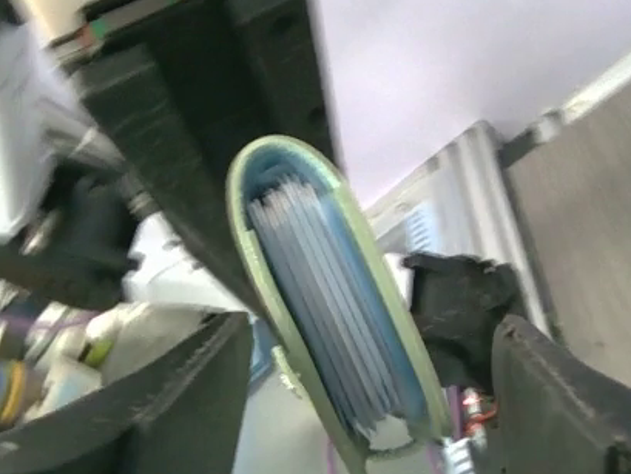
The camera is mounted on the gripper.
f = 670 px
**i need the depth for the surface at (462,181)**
74.3 cm

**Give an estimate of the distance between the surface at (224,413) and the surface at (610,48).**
70.5 cm

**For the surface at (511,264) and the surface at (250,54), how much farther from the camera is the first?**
43.0 cm

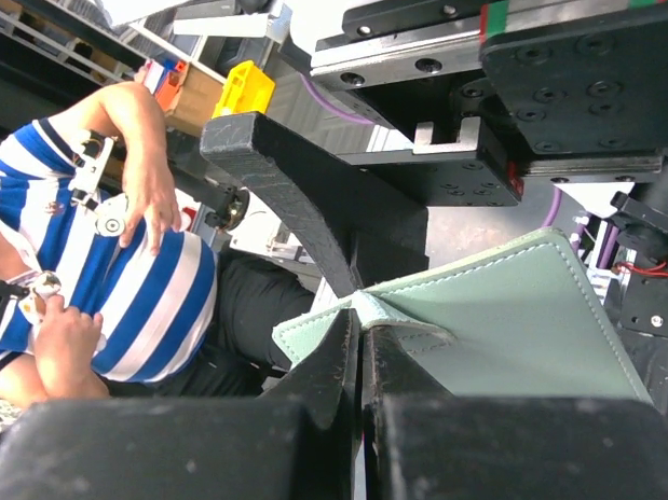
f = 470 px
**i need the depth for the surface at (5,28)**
376.9 cm

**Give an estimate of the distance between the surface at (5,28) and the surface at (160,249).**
389.6 cm

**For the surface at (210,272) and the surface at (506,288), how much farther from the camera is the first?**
92.8 cm

